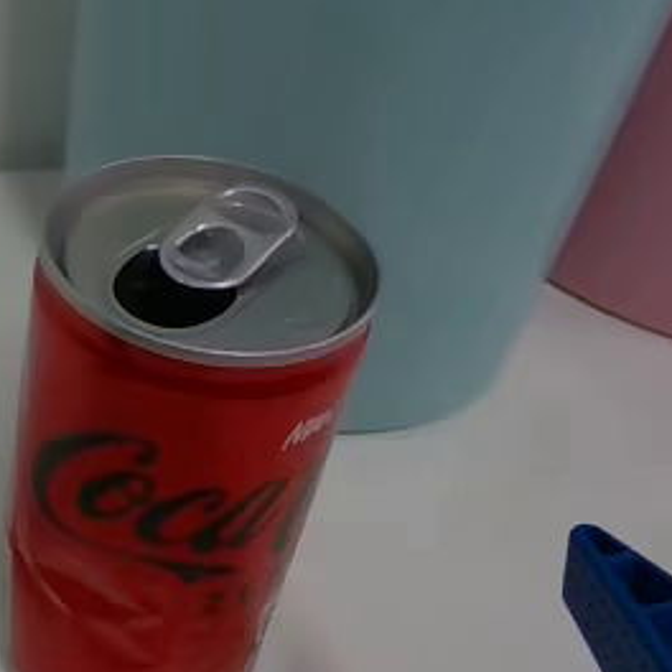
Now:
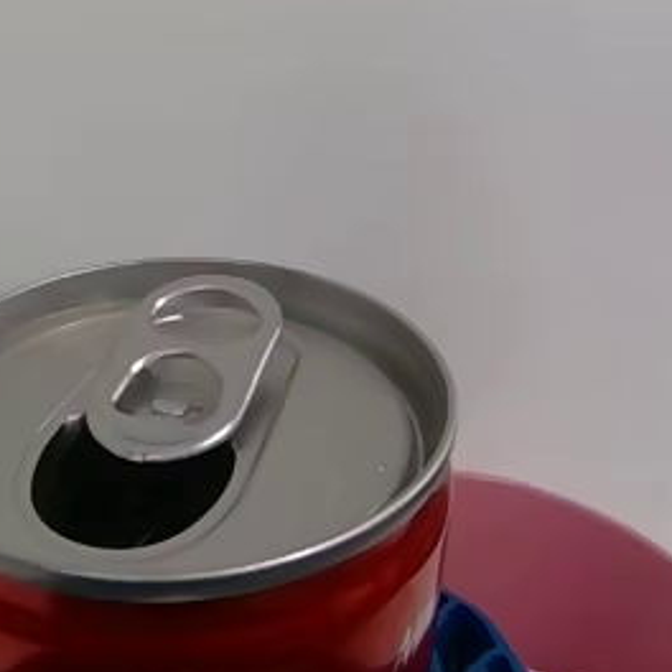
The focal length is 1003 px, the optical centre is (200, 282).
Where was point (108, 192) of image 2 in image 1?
out of view
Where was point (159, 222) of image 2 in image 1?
out of view
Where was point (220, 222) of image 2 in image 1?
out of view
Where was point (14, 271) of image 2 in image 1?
out of view
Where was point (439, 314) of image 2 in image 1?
out of view
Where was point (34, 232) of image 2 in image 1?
out of view
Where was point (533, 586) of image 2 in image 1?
out of view
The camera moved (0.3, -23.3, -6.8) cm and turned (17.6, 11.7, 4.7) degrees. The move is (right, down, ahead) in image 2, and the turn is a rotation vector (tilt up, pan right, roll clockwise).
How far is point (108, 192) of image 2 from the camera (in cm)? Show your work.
Same point in image 1: out of view, so can't triangulate
Depth by eye ~ 34.6 cm
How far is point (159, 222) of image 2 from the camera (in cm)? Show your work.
Same point in image 1: out of view, so can't triangulate
Depth by eye ~ 36.3 cm
